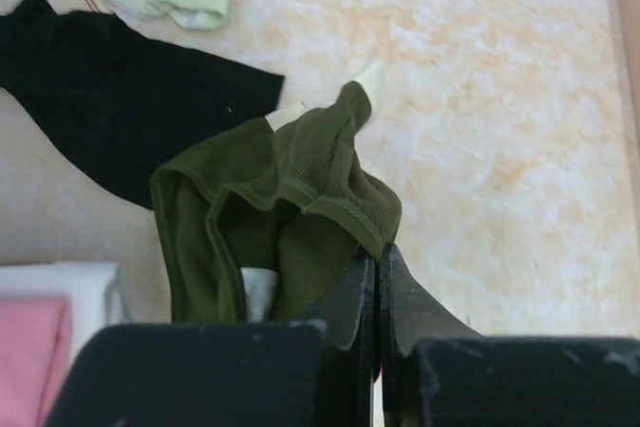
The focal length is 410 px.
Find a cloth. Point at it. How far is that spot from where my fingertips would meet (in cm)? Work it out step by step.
Where the fingertips would meet: pixel (378, 253), depth ≈ 14.9 cm
Cloth: pixel (128, 96), depth ≈ 33.2 cm
Ahead = object depth - fingertip depth = 33.2 - 14.9 = 18.3 cm
Right of the fingertips ≈ -20.5 cm
Down from the fingertips ≈ -10.4 cm
Straight-line distance = √(ahead² + right² + down²) = √(18.3² + (-20.5)² + (-10.4)²) = 29.4 cm
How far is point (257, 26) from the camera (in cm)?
39.0
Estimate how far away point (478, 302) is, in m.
0.38
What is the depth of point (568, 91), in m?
0.46
